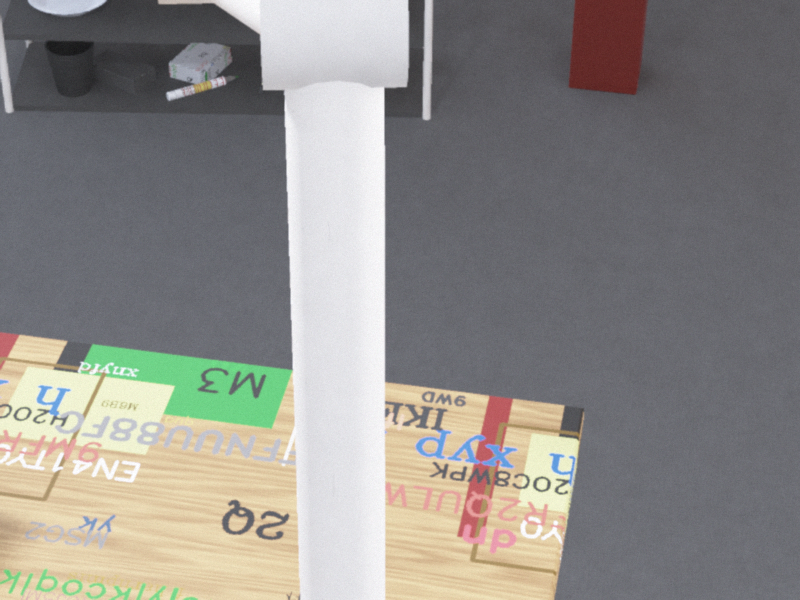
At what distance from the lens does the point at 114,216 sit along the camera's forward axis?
3101mm

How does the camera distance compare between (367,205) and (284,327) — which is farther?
(284,327)

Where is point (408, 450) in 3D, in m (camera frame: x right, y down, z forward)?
(0.006, 0.110, 1.414)

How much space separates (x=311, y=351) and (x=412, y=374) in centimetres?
197.0

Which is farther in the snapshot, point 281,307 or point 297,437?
point 281,307

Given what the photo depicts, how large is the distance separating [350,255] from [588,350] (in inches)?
81.31

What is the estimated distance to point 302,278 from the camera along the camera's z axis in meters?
0.82

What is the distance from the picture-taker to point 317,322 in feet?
2.71

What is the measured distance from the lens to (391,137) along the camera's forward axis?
3288mm

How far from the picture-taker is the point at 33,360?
4.887 ft

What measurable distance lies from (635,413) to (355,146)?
2.00 metres

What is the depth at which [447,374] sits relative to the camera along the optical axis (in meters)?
2.80

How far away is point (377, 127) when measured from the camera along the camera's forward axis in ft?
2.58

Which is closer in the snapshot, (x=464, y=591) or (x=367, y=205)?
(x=367, y=205)

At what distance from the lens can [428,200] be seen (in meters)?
3.14

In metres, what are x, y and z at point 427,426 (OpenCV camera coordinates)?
(0.020, 0.094, 1.434)

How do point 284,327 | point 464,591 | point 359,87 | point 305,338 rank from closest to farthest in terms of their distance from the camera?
point 359,87 < point 305,338 < point 464,591 < point 284,327

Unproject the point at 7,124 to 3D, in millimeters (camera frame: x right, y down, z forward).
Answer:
(-670, -299, 3308)

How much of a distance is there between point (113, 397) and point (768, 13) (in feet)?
7.98

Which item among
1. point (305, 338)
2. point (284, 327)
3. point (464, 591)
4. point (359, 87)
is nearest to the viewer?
point (359, 87)

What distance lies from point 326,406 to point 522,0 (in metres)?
2.89

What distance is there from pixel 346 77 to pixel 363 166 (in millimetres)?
43

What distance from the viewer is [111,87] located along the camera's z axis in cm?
338.4
